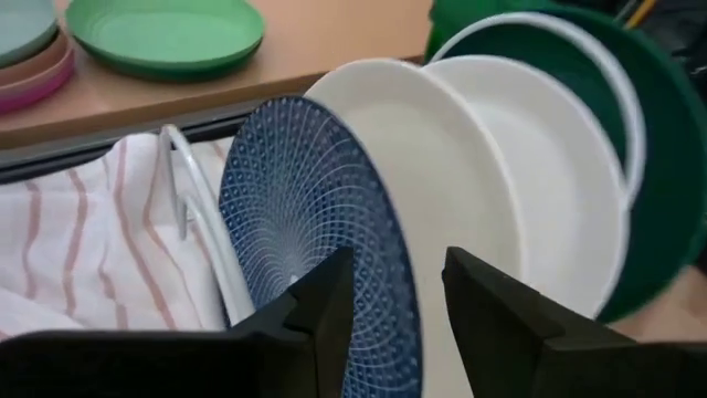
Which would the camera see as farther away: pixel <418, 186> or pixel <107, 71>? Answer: Pixel <107, 71> is farther.
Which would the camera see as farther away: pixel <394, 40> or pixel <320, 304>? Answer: Pixel <394, 40> is farther.
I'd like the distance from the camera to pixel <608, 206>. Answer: Depth: 20.0 centimeters.
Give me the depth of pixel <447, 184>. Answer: Around 19.3 centimeters.
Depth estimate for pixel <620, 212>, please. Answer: Looks like 19.5 centimeters.
